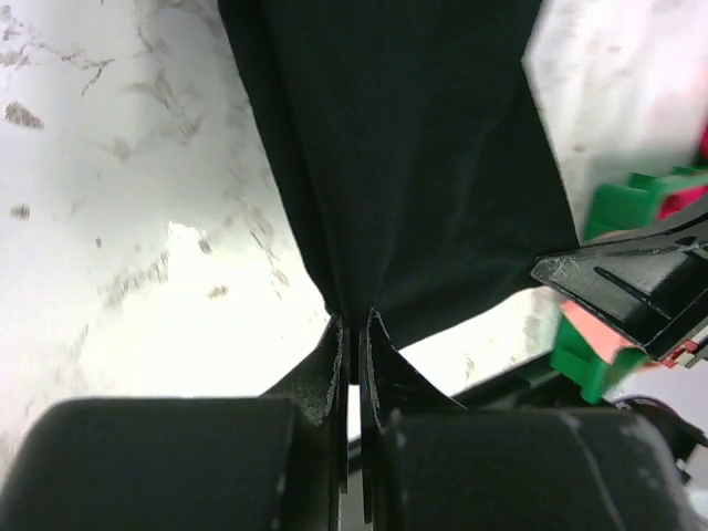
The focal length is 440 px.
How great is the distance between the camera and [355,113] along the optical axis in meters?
0.20

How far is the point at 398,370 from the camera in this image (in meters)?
0.09

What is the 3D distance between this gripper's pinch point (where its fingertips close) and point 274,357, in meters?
0.12

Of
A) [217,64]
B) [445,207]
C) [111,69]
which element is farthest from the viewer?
[445,207]

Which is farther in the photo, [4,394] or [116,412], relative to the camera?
[4,394]

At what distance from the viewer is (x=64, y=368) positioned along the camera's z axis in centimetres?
18.4

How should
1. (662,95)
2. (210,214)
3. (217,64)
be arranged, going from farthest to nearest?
(662,95)
(210,214)
(217,64)

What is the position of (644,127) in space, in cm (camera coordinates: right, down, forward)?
(30.5, -14.9, 46.0)

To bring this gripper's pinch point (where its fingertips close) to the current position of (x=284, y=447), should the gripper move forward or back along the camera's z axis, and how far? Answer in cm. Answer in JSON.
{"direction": "back", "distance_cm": 11.7}

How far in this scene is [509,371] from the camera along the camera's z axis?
18.07 inches

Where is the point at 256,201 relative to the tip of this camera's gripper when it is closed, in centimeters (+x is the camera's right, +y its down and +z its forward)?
(-4.9, -5.1, 6.3)

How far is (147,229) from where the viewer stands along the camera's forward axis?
186 mm

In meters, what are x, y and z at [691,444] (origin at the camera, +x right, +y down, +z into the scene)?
(0.340, 0.182, 0.439)

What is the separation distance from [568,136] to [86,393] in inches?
15.31

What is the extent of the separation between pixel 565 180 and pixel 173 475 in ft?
1.40

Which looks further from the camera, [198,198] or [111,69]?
[198,198]

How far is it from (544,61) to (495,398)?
0.32 metres

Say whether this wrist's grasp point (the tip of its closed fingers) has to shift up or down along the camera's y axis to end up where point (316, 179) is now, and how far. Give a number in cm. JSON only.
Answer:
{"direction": "up", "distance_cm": 5.5}

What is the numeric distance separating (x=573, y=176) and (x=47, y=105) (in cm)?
39.7

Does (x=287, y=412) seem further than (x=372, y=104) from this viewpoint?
No

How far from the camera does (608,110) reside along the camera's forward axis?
398 millimetres

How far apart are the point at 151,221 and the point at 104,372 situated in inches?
2.87

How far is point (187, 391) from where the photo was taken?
0.740ft

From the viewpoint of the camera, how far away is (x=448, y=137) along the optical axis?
0.25m

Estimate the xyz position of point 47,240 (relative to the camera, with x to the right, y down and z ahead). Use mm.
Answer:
(-120, -10, 164)

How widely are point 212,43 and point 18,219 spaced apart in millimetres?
101

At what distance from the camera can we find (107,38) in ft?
0.51
